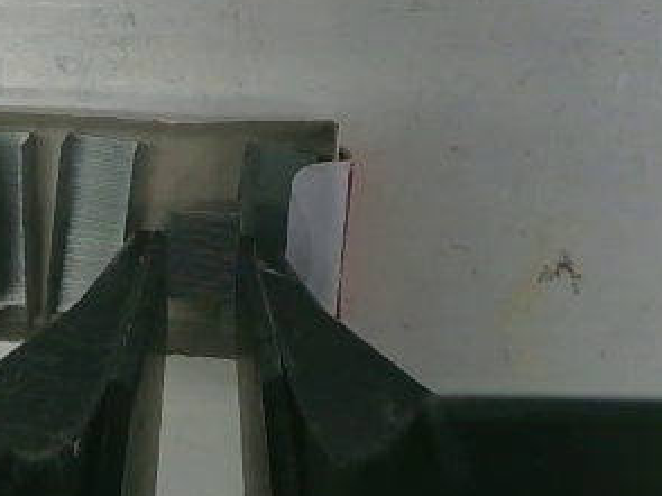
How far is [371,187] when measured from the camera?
15.7cm

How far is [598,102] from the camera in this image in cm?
15.4

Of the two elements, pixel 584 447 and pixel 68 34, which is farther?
pixel 68 34

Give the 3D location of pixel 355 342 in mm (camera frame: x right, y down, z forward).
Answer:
(2, 10, 100)

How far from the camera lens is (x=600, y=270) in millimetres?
167

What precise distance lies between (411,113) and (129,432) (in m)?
0.089

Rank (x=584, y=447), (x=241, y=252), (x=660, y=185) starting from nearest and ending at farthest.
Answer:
(x=584, y=447), (x=241, y=252), (x=660, y=185)

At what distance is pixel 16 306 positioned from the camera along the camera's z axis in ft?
0.496

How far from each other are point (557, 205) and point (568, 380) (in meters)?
0.035

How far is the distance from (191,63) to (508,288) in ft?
0.229

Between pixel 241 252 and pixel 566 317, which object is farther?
pixel 566 317

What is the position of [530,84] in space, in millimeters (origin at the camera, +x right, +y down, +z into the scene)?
(33, -28, 152)

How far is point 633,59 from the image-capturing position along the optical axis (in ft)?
0.497

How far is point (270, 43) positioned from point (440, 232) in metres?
0.045

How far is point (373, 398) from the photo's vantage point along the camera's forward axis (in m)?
0.083

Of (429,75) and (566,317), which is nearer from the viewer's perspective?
(429,75)

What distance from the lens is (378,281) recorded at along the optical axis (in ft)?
0.537

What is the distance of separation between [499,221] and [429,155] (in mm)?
18

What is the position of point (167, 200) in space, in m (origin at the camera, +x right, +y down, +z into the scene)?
(-0.029, -0.008, 0.152)

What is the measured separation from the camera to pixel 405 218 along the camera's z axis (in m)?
0.159

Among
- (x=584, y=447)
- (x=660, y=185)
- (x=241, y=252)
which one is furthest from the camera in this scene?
(x=660, y=185)

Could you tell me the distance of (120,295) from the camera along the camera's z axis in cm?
11.1

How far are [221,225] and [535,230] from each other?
5.6cm
